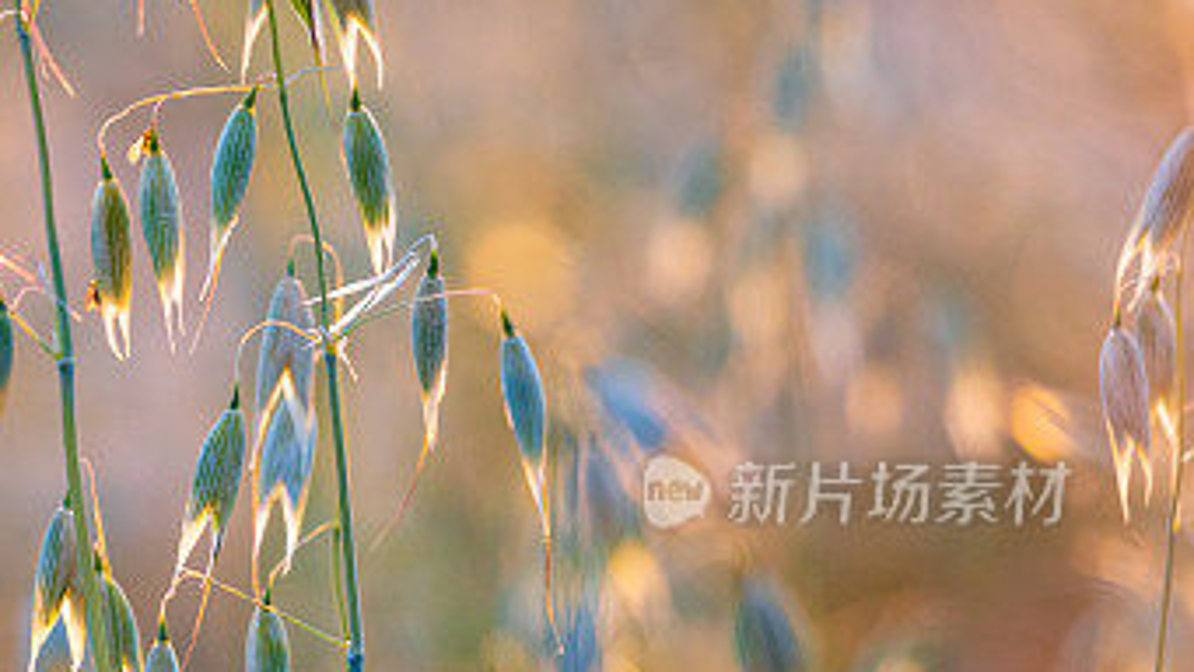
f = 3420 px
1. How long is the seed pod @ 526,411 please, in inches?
0.9 inches
